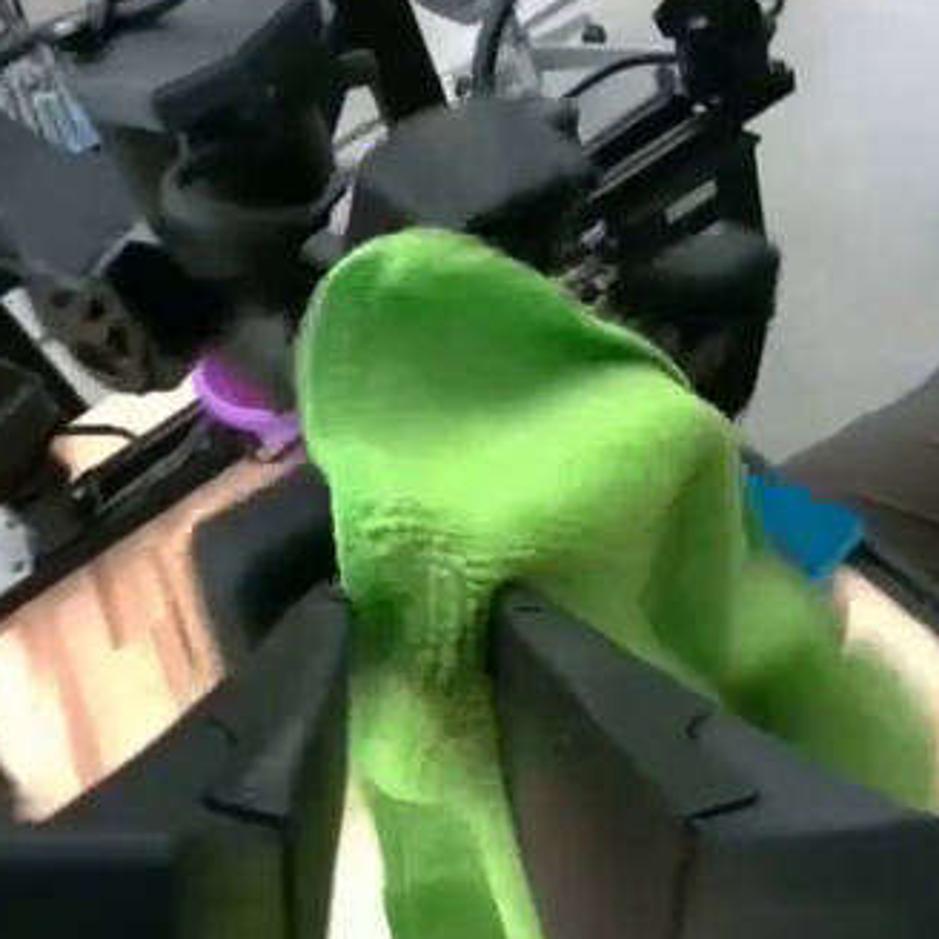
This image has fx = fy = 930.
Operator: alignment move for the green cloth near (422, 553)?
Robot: Left by 0.000 meters, up by 0.008 meters.
